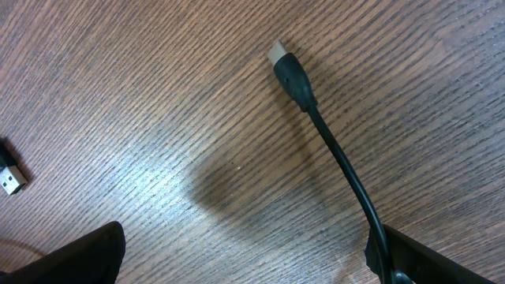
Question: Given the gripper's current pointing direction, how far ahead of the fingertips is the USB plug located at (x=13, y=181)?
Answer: 0.045 m.

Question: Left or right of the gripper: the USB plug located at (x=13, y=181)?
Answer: Left.

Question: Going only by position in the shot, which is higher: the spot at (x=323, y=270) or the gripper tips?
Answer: The gripper tips.

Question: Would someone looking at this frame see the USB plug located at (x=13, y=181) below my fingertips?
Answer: No.

